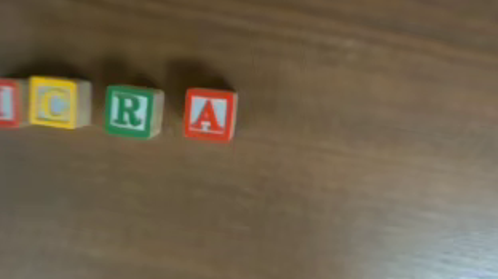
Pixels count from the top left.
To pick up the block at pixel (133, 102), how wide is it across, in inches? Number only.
1.4
